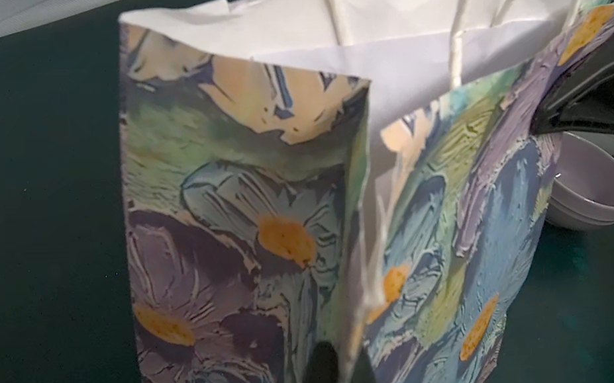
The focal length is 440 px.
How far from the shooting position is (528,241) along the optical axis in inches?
9.51

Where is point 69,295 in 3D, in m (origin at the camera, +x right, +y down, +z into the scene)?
(-0.159, 0.062, 0.327)

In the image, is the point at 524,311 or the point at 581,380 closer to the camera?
the point at 581,380

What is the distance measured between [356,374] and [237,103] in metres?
0.054

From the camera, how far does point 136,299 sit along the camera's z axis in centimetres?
13.6

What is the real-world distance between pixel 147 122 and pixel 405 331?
0.322 ft

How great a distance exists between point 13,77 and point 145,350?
424mm

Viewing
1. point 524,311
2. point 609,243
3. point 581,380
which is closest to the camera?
point 581,380

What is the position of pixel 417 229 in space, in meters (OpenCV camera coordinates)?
(0.029, 0.009, 0.119)

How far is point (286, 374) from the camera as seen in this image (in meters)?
0.121

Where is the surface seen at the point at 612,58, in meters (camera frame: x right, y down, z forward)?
(0.130, -0.053, 0.175)

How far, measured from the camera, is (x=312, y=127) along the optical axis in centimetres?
8.8

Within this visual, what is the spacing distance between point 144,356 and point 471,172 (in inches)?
4.49

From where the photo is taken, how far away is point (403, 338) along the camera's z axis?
149 mm

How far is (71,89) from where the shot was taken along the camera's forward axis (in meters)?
0.464

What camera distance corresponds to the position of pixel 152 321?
0.452 ft

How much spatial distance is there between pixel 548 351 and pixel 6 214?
1.434ft

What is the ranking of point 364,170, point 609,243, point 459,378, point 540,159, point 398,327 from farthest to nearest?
point 609,243 → point 459,378 → point 540,159 → point 398,327 → point 364,170

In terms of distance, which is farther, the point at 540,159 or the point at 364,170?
the point at 540,159

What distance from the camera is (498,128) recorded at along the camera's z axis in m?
0.135

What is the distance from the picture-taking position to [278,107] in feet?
0.291

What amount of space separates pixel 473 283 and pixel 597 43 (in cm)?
11.0

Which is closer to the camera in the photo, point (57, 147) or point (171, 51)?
point (171, 51)
